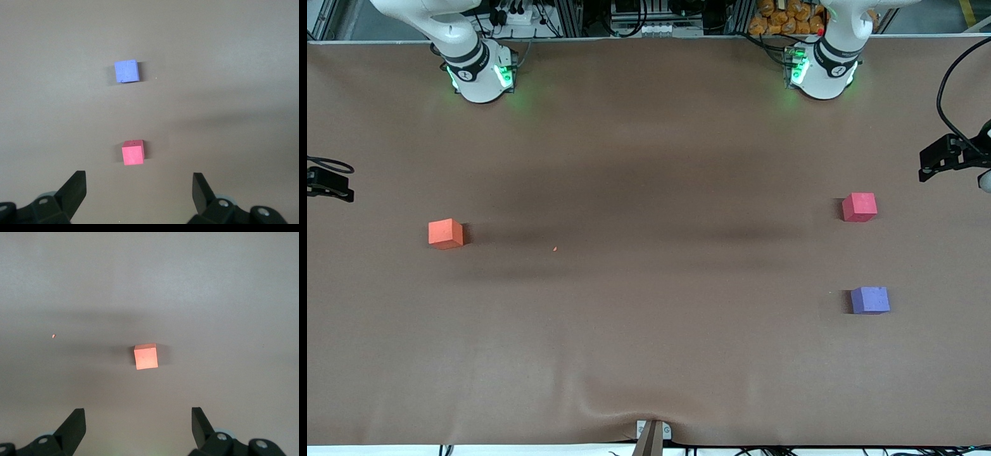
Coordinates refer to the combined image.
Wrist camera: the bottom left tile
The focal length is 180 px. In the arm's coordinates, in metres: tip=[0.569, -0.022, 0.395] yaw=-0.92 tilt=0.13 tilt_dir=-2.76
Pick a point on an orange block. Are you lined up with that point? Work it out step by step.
Orange block: at (145, 356)
Where the gripper would land: (150, 333)
Error right in the picture ≈ -0.012 m
Error up in the picture ≈ -0.057 m
Picture right, in the arm's axes = (cos(yaw), sin(yaw)) = (cos(-0.92), sin(-0.92)) = (0.606, -0.796)
Picture up, in the arm's axes = (-sin(yaw), cos(yaw)) = (0.796, 0.606)
Move = error right × picture right + error up × picture up = -0.012 × (0.606, -0.796) + (-0.057) × (0.796, 0.606) = (-0.053, -0.025) m
Target = tip + move = (0.569, -0.022) + (-0.053, -0.025) = (0.516, -0.047) m
Distance to move = √((-0.053)² + (-0.025)²) = 0.059 m
Lined up (within 0.02 m)? 0.059 ≥ 0.02, so no
